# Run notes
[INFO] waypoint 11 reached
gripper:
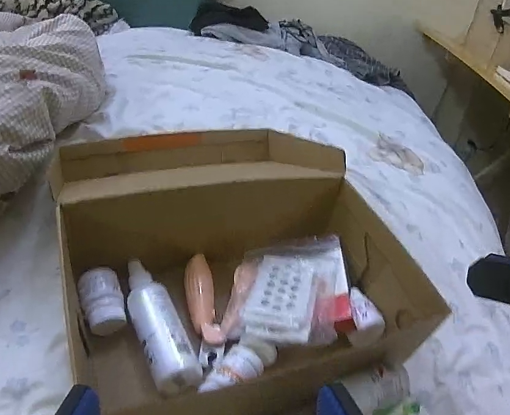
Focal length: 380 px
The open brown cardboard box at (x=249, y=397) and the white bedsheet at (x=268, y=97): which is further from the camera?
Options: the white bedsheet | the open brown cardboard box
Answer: the white bedsheet
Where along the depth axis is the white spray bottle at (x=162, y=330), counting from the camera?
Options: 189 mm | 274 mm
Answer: 274 mm
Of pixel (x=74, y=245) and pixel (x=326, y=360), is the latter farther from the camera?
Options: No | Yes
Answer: No
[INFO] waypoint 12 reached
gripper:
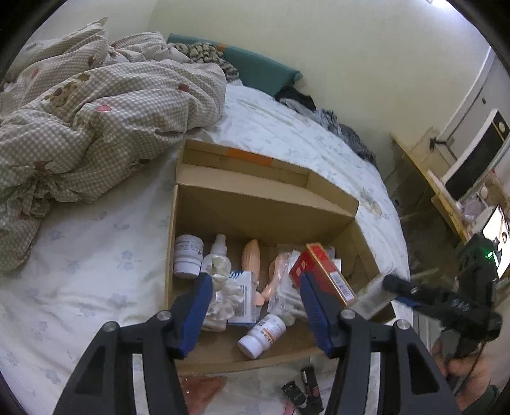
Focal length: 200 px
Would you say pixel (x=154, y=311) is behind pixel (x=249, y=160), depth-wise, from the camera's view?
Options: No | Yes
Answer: No
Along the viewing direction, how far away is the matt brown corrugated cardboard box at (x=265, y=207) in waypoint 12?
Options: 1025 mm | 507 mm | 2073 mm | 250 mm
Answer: 250 mm
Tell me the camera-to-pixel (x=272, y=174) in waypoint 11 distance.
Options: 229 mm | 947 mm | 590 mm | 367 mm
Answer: 367 mm
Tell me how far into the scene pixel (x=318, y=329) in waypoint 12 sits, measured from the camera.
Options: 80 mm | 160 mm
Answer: 80 mm
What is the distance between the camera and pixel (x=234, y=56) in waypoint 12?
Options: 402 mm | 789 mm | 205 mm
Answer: 789 mm
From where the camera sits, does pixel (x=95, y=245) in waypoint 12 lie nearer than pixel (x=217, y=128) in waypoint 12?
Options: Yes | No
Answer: Yes
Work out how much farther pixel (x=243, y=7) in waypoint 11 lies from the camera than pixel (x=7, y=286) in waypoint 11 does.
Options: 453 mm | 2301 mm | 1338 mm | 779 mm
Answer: 779 mm
